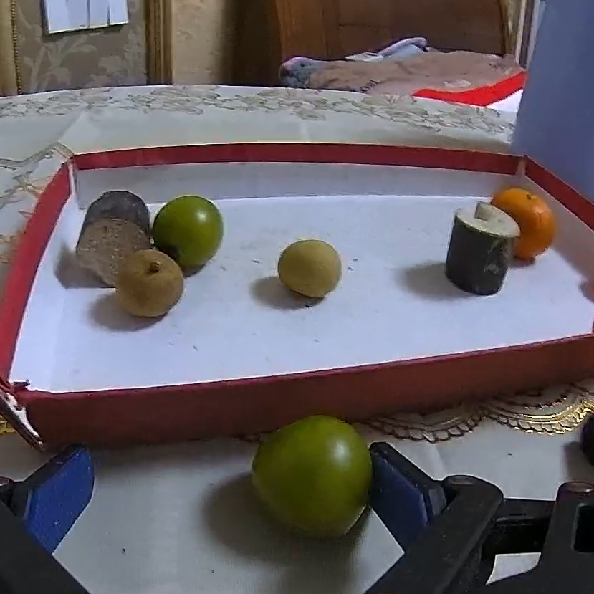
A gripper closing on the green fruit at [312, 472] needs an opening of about 3.3 centimetres.
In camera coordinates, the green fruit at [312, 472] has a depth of 13.4 centimetres.
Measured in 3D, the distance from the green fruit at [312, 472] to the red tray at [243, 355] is 8.2 centimetres.
